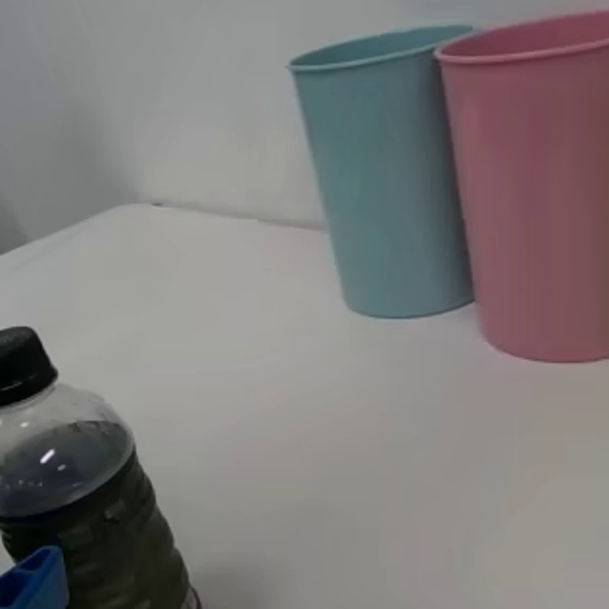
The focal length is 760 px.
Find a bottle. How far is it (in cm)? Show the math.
Location: (81, 519)
Edges: (5, 544), (144, 475)
Size in pixels = sqrt((144 - 5)^2 + (544 - 475)^2) = 155 px
Real size ≈ 6.5 cm
Depth = focal length * real size / size in pixels = 760 * 6.5 / 155 = 31.9 cm
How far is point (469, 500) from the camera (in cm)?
44.2
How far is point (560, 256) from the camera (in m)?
0.51
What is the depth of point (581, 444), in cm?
46.8
